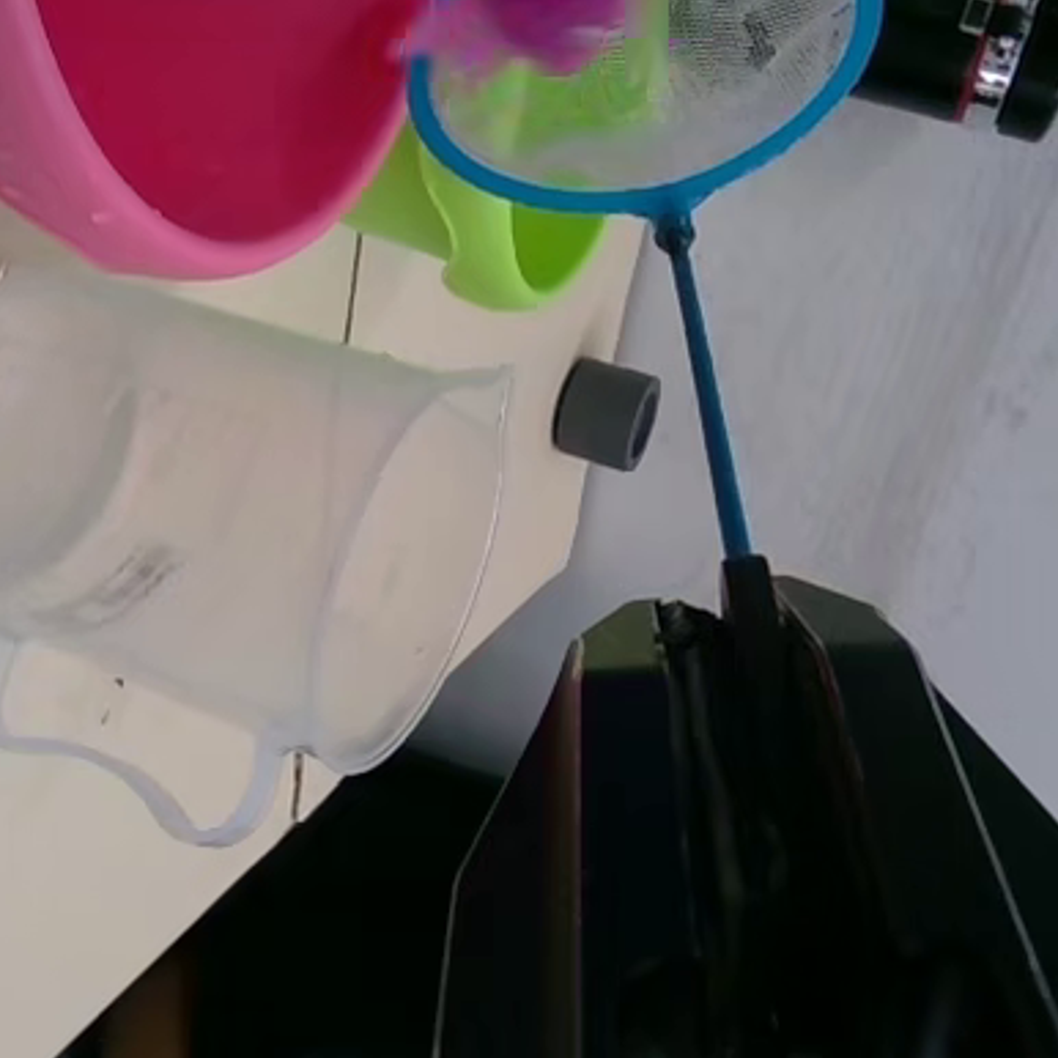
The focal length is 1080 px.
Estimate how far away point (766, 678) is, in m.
0.078
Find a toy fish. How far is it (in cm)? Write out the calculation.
Location: (555, 6)
Edge pixels: (422, 17), (636, 11)
Span in the image = √((636 - 422)² + (17 - 11)²) = 214 px
Actual span ≈ 3.6 cm
Depth = focal length · actual span / span in the image = 1080 · 3.6 / 214 = 18.2 cm
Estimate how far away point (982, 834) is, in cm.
6.5
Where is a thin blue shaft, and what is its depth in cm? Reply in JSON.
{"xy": [675, 237], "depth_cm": 18.4}
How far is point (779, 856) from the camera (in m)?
0.069
